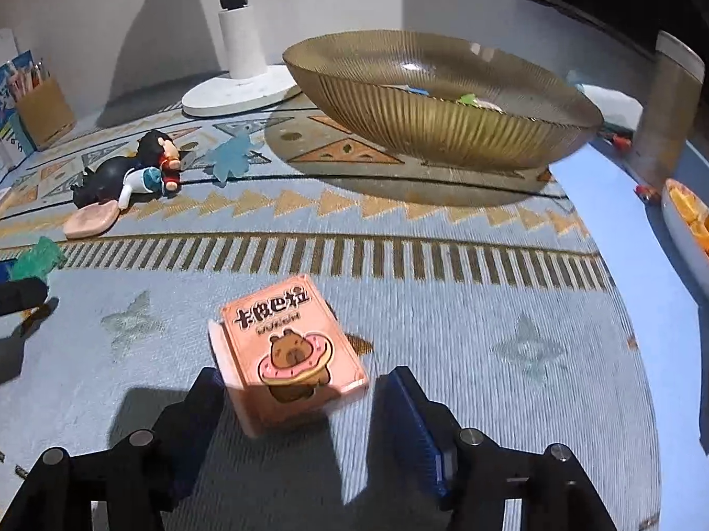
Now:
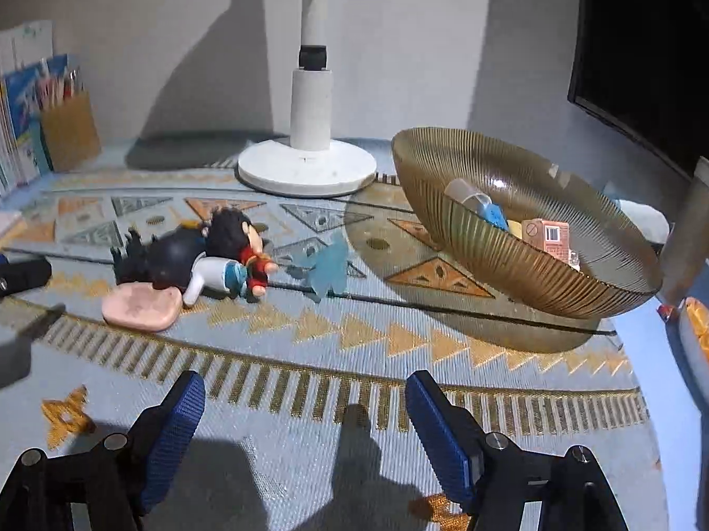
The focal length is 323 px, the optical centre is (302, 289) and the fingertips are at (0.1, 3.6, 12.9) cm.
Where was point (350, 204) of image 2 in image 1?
[275, 112]
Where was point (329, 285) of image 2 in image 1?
[227, 171]
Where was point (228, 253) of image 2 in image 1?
[150, 164]
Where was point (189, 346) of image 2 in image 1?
[119, 237]
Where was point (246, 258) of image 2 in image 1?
[161, 163]
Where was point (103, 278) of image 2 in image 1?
[69, 211]
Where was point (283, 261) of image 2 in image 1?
[202, 164]
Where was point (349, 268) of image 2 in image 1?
[256, 157]
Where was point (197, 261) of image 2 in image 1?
[126, 175]
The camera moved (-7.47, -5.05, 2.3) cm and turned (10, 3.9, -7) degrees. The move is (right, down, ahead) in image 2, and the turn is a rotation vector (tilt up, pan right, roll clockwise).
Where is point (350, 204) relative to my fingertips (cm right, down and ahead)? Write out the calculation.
Match in image 1: (275, 112)
Lens distortion: significant, but it mostly cancels in the depth
With the camera's turn undone = (275, 112) rotated by (-10, -3.9, 7) degrees = (273, 176)
Disparity in x = 273 - 350 = -77 px
Pixels from centre = 273 - 302 = -29 px
Depth = (focal length * move right - pixels from centre * move ahead) / disparity = (323 * (-7.47) - (-29) * 2.3) / (-77) = (-2412.81 - (-66.7)) / (-77) = -2346.11 / (-77) = 30.5 cm
Right of the camera ~ 4.6 cm
Down from the camera ~ -8.3 cm
From the fingertips = (right, down, depth) - fingertips = (4.6, -8.3, 30.5) - (0.1, 3.6, 12.9) = (4.5, -11.9, 17.6) cm
If I closed now, would that point be between the fingertips? no
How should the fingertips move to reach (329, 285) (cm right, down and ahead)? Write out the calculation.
Match in image 1: (227, 171)
Lens distortion: small
With the camera's turn undone = (227, 171) rotated by (-10, -3.9, 7) degrees = (219, 221)
Disparity in x = 219 - 329 = -110 px
Pixels from centre = 219 - 302 = -83 px
Depth = (focal length * move right - pixels from centre * move ahead) / disparity = (323 * (-7.47) - (-83) * 2.3) / (-110) = (-2412.81 - (-190.9)) / (-110) = -2221.91 / (-110) = 20.2 cm
Right of the camera = (x - centre x) * depth / focal length = (329 - 302) * 20.2 / 323 = 1.7 cm
Down from the camera = (y - centre y) * depth / focal length = (285 - 289) * 20.2 / 323 = -0.3 cm
From the fingertips = (right, down, depth) - fingertips = (1.7, -0.3, 20.2) - (0.1, 3.6, 12.9) = (1.6, -3.9, 7.3) cm
If I closed now, would that point be between the fingertips? no
